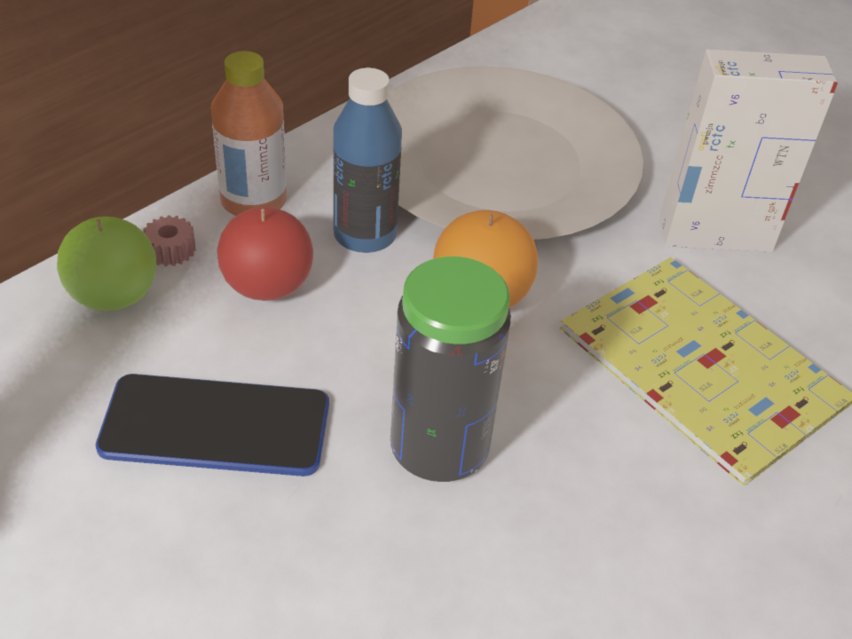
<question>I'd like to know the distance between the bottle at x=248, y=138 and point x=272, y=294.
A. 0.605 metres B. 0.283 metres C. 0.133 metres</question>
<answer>C</answer>
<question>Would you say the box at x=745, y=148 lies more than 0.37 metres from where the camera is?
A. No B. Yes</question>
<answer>B</answer>
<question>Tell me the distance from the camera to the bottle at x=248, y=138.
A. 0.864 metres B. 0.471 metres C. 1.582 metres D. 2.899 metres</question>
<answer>A</answer>
